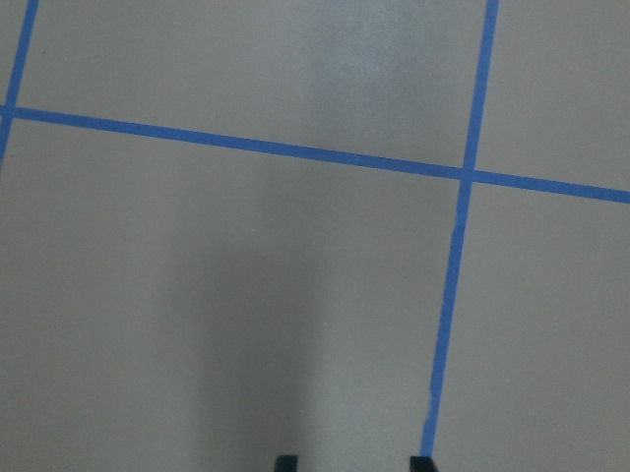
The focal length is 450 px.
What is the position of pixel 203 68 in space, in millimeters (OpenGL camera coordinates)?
(-98, 145, -397)

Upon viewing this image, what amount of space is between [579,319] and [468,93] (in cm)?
21.0

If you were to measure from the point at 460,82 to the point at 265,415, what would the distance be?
0.327 meters

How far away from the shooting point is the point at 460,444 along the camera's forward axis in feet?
1.215

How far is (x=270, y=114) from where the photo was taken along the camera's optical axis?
39.3cm

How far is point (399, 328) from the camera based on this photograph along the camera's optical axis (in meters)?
0.378

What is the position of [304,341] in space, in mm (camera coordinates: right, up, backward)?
(-9, -90, -380)

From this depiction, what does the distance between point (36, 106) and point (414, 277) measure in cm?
36.2

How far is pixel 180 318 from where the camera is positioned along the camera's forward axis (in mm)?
384

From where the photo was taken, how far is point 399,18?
0.394 metres

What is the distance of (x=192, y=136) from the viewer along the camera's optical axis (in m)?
0.394

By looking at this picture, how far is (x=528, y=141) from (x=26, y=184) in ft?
1.427

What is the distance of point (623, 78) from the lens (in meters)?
0.384

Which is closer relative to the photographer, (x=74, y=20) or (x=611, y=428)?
(x=611, y=428)

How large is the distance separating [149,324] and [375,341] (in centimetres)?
19.2

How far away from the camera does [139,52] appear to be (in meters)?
0.400

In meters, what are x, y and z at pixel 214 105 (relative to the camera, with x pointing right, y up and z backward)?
(-0.088, 0.112, -0.395)

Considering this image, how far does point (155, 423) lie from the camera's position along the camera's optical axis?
380mm

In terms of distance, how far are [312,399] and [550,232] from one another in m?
0.242

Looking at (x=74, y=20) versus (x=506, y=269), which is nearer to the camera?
(x=506, y=269)
